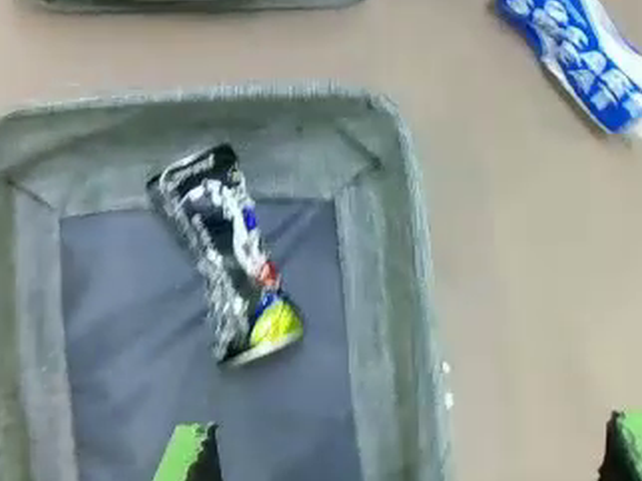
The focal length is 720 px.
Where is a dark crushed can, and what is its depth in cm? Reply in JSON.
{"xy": [202, 198], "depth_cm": 35.5}
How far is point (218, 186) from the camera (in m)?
0.36
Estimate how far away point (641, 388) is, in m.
0.45
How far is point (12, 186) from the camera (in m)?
0.36
